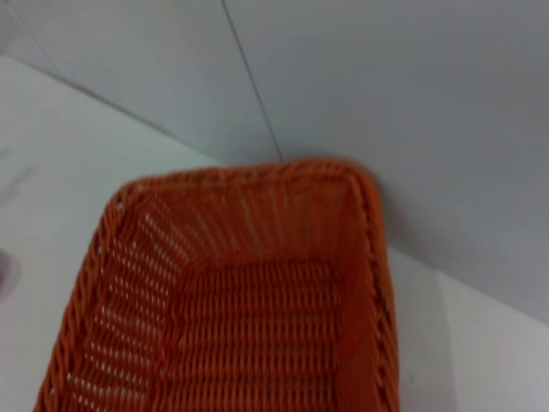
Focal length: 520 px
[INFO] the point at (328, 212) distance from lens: 35.1 centimeters.
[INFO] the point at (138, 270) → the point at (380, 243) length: 18.0 centimeters.
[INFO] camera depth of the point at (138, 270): 37.4 centimeters.
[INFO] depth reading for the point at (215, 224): 38.1 centimeters.
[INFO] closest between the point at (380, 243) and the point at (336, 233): The point at (380, 243).
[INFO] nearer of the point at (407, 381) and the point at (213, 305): The point at (407, 381).
